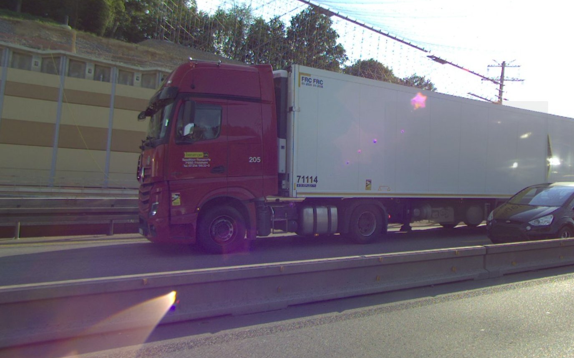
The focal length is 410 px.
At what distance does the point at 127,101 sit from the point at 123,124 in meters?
2.64

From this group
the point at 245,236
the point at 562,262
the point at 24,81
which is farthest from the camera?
the point at 24,81

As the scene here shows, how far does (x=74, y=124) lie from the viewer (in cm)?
4609

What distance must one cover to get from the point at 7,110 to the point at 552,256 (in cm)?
4943

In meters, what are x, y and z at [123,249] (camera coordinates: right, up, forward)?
(-3.27, -1.36, 8.50)

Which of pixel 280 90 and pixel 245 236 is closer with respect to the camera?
pixel 280 90

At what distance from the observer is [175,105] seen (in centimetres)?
815

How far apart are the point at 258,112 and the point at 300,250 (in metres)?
2.97

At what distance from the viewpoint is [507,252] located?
272 inches

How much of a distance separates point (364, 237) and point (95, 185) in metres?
38.5

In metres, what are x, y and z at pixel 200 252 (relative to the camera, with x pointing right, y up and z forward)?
(-1.73, -1.43, 8.37)

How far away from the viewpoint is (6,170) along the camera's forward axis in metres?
42.7

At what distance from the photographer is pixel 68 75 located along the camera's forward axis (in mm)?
46496

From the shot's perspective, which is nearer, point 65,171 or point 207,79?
point 207,79

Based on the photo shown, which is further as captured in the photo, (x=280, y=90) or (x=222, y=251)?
(x=280, y=90)

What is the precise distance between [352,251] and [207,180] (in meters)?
3.29

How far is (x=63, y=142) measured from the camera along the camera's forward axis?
45.4 meters

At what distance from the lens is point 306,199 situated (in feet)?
32.8

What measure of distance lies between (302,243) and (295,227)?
0.43 m

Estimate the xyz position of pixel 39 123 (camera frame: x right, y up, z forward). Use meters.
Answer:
(-25.62, 5.59, 44.62)

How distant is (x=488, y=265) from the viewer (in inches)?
259

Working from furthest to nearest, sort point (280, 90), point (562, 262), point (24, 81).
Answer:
point (24, 81) > point (280, 90) > point (562, 262)

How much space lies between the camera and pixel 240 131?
8687 mm
